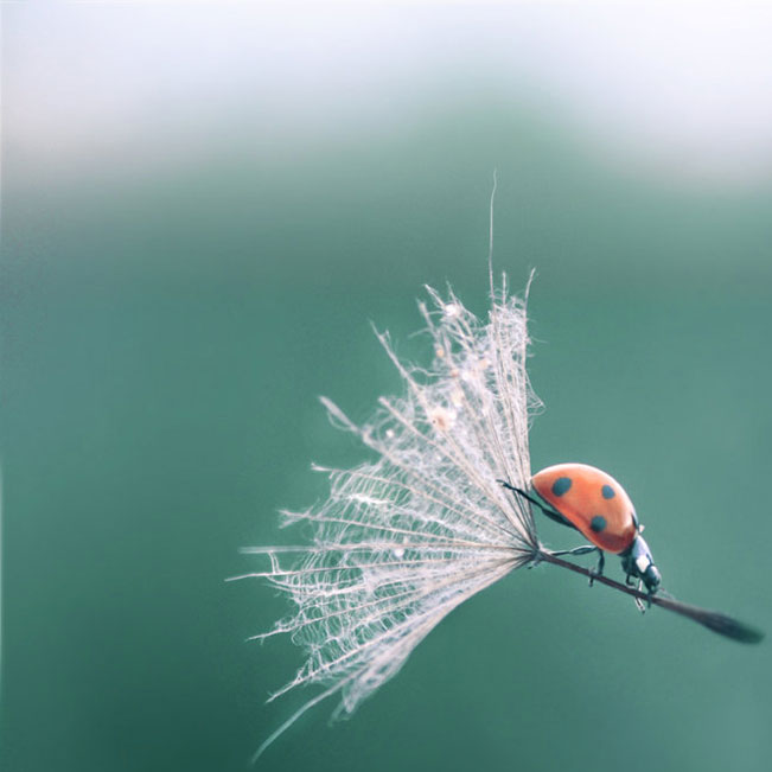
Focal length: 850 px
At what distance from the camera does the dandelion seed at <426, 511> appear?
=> 1.7 inches from the camera.
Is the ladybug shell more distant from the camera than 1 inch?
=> Yes
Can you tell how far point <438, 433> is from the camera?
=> I'd estimate 1.7 inches.
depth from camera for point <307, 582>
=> Maybe 1.7 inches.
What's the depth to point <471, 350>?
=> It's 1.7 inches away.
